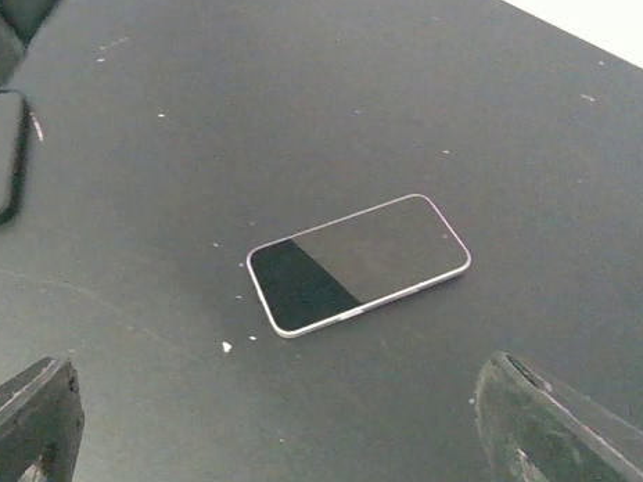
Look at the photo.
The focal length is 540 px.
The phone at pixel 359,262 is on the left or the right of the end effector?
right
Measured only along the gripper's pointing direction, how far away from the fingertips is the phone at pixel 359,262? Give it in m.
0.252
